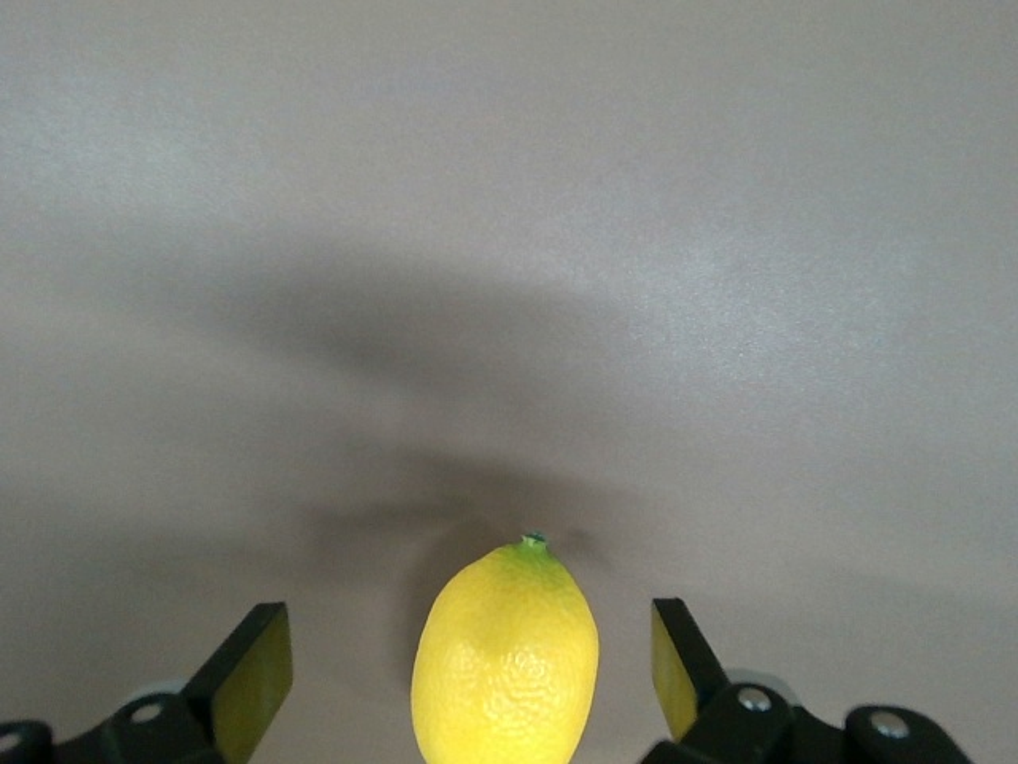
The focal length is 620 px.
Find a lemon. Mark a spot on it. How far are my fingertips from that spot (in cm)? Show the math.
Where the fingertips would meet: pixel (472, 608), depth ≈ 16.4 cm
Lemon: pixel (506, 651), depth ≈ 17.4 cm
Ahead = object depth - fingertip depth = 17.4 - 16.4 = 1.0 cm
Right of the fingertips ≈ 0.9 cm
Down from the fingertips ≈ 1.6 cm
Total distance = sqrt(ahead^2 + right^2 + down^2) = sqrt(1.0^2 + 0.9^2 + 1.6^2) = 2.1 cm
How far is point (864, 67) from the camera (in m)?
0.209
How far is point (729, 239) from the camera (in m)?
0.218
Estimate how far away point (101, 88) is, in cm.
22.9
